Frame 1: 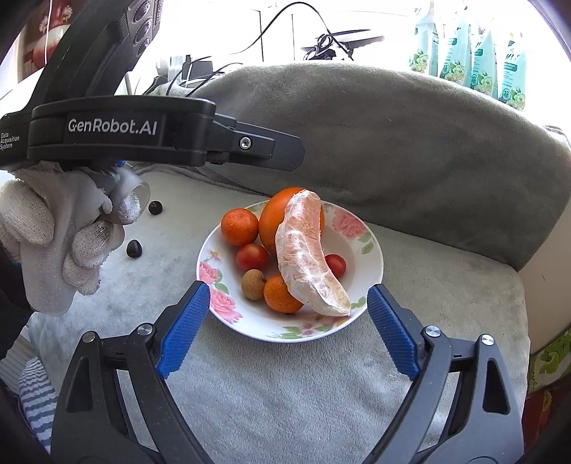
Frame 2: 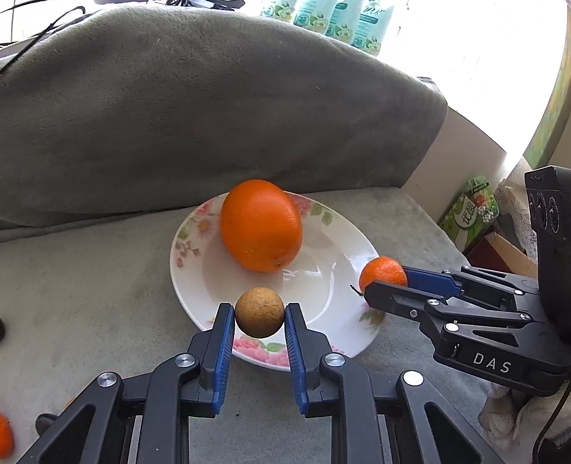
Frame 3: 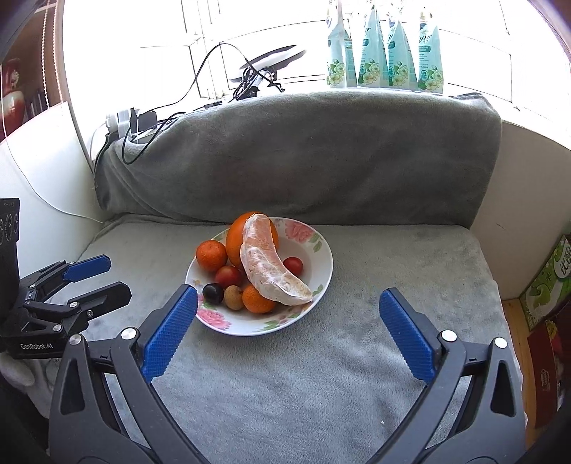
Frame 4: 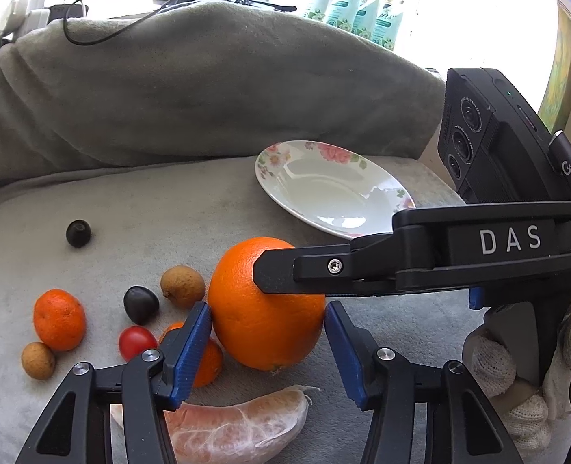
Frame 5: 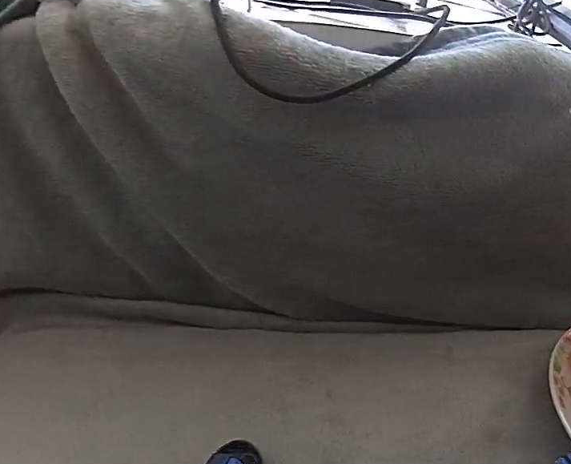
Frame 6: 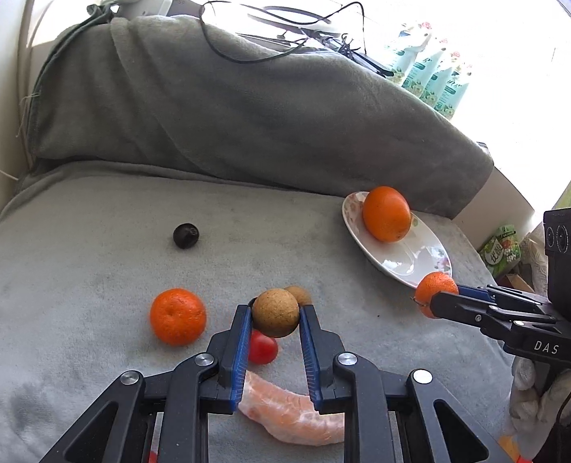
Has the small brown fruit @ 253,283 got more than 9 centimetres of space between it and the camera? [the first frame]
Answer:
yes
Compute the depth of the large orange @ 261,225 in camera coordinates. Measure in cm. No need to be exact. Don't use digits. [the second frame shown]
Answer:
eighteen centimetres
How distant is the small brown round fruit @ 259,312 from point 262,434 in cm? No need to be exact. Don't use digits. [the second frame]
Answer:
nine centimetres
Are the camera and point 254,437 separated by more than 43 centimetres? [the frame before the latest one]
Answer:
no
